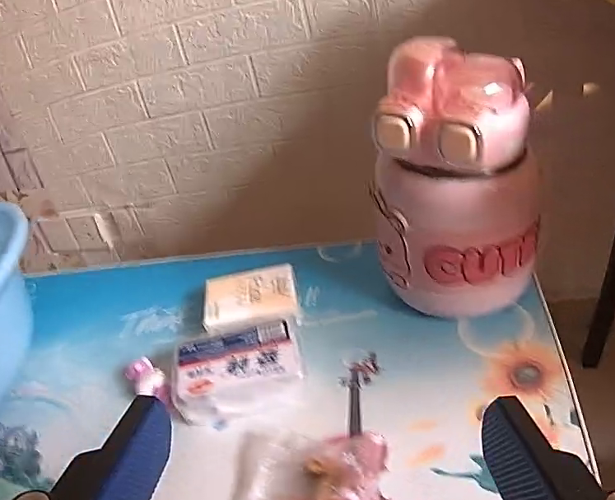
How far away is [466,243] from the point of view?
266 millimetres

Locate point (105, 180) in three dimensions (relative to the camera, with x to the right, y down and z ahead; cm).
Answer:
(-38.0, -13.2, 89.2)

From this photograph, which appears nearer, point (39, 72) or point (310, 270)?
point (310, 270)

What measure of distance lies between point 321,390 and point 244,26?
0.573 m

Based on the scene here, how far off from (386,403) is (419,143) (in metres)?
0.142

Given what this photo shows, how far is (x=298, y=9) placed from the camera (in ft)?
2.142

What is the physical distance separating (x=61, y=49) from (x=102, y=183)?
0.891 ft

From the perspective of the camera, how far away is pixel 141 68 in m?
0.741

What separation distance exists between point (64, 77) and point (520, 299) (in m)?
0.794

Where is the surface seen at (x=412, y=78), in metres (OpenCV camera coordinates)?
(0.055, -0.092, 0.255)

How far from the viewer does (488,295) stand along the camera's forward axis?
0.286 metres

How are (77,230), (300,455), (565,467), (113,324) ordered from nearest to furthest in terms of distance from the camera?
1. (565,467)
2. (300,455)
3. (113,324)
4. (77,230)

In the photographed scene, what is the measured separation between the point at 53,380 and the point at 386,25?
1.950ft

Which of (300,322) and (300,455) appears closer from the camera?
(300,455)

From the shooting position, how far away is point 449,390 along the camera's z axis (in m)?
0.270

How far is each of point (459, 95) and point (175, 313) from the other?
0.828ft

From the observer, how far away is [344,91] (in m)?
0.722

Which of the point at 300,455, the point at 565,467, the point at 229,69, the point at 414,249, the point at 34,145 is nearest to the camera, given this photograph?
the point at 565,467

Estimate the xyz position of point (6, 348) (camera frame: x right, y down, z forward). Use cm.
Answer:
(-21.6, 6.9, 31.0)

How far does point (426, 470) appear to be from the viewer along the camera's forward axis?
23.1cm

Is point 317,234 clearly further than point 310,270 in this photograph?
Yes

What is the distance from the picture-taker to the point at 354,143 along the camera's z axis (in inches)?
30.38

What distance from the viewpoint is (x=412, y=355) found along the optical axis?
295 millimetres
